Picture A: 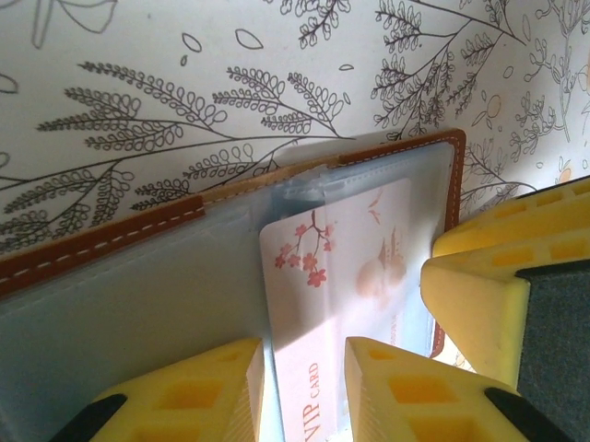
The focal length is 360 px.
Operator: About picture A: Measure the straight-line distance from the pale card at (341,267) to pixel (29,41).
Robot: Around 8.5 centimeters
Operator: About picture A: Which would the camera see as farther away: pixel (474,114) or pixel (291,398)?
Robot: Pixel (474,114)
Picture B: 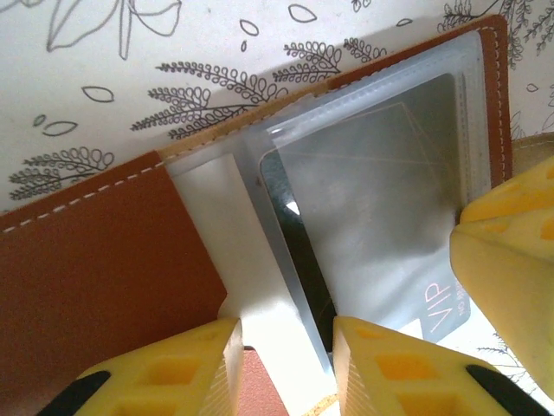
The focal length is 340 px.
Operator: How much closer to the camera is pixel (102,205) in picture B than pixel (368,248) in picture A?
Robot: 3.7 centimeters
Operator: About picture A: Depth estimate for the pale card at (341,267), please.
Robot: Around 10.4 centimeters
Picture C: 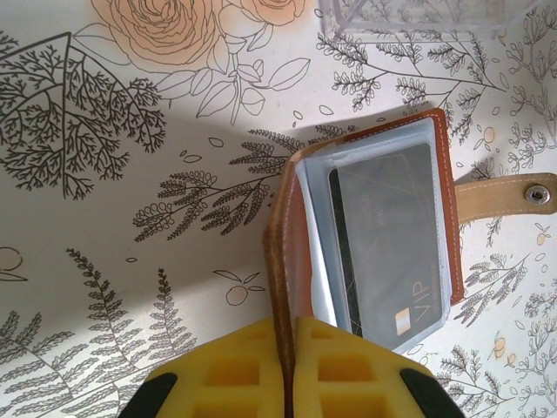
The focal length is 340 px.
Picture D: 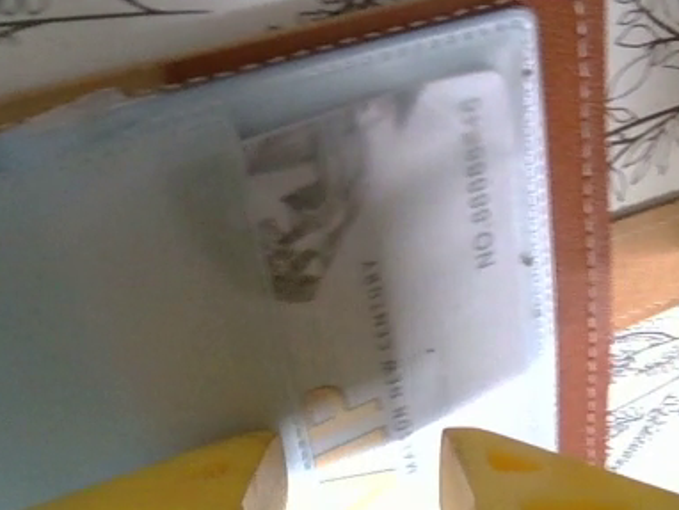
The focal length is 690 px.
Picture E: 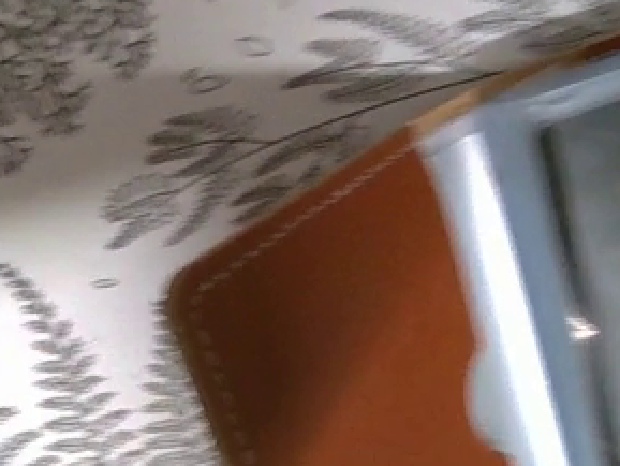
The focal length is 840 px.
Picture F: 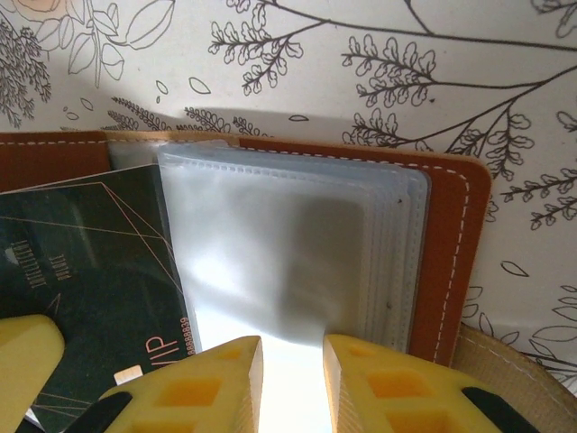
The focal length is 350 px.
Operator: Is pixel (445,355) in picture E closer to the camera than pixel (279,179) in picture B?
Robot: Nope
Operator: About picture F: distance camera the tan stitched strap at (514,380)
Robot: Around 8.0 centimeters
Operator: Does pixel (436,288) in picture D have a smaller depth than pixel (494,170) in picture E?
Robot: Yep
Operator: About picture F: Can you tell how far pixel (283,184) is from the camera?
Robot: Around 7.8 centimeters
